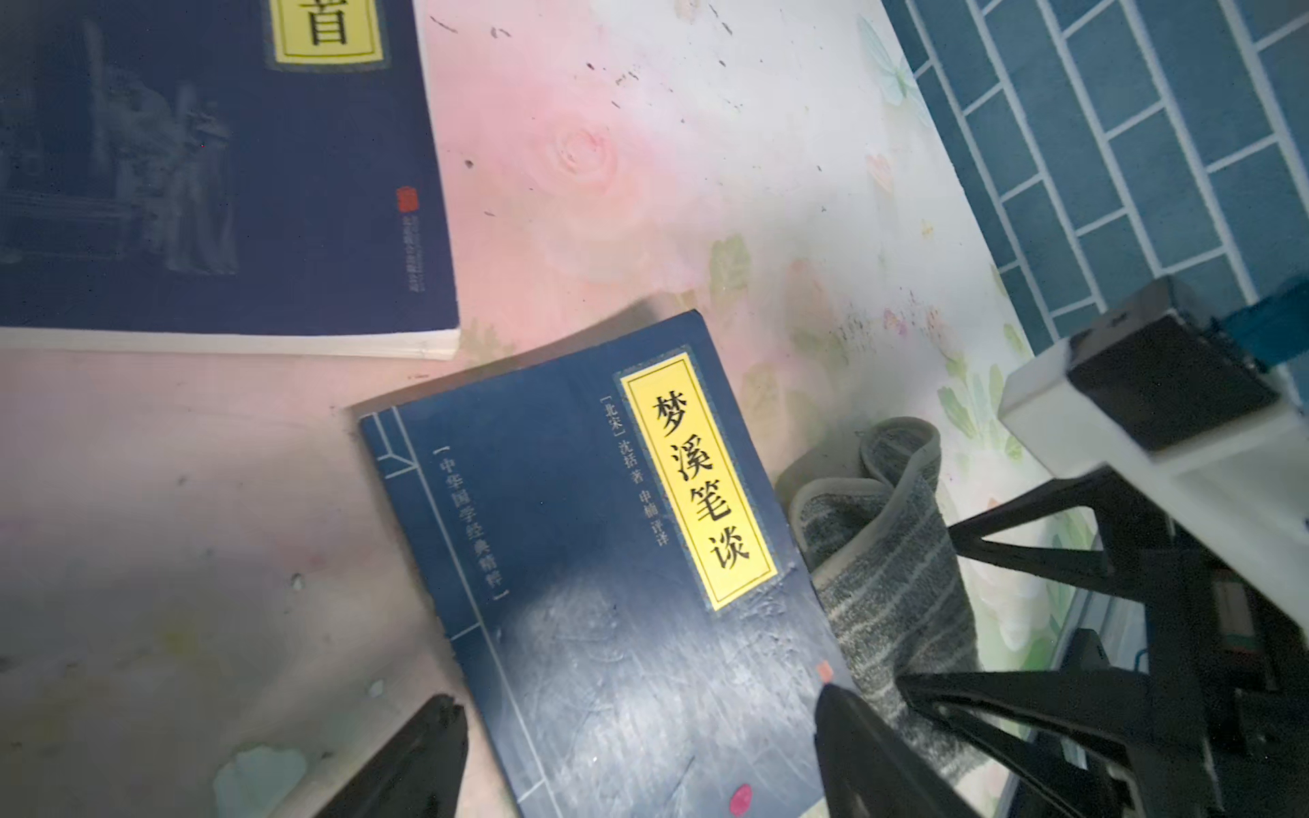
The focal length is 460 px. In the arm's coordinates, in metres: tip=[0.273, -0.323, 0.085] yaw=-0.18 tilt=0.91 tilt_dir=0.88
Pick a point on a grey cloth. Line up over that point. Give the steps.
Grey cloth: pixel (911, 615)
Going straight down, the gripper lands at: (545, 660)
Error right in the image ≈ 0.161 m
Error up in the image ≈ 0.007 m
Image right, in the arm's axes = (cos(yaw), sin(yaw)) = (cos(-0.18), sin(-0.18)) = (0.984, -0.179)
Image up, in the arm's axes = (-sin(yaw), cos(yaw)) = (0.179, 0.984)
Move = error right × image right + error up × image up = 0.161 × (0.984, -0.179) + 0.007 × (0.179, 0.984) = (0.160, -0.022) m
Goal = tip + move = (0.273, -0.323) + (0.160, -0.022) = (0.433, -0.345) m
Length of the move = √(0.160² + (-0.022)²) = 0.162 m
Lined up to begin with (within 0.02 m)? 0.162 ≥ 0.02, so no
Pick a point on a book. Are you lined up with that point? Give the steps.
Book: pixel (588, 512)
Going straight down, the gripper lands at: (545, 660)
Error right in the image ≈ 0.012 m
Error up in the image ≈ 0.042 m
Image right, in the arm's axes = (cos(yaw), sin(yaw)) = (cos(-0.18), sin(-0.18)) = (0.984, -0.179)
Image up, in the arm's axes = (-sin(yaw), cos(yaw)) = (0.179, 0.984)
Move = error right × image right + error up × image up = 0.012 × (0.984, -0.179) + 0.042 × (0.179, 0.984) = (0.019, 0.039) m
Goal = tip + move = (0.273, -0.323) + (0.019, 0.039) = (0.292, -0.284) m
Length of the move = √(0.019² + 0.039²) = 0.043 m
Lined up (within 0.02 m)? 0.043 ≥ 0.02, so no
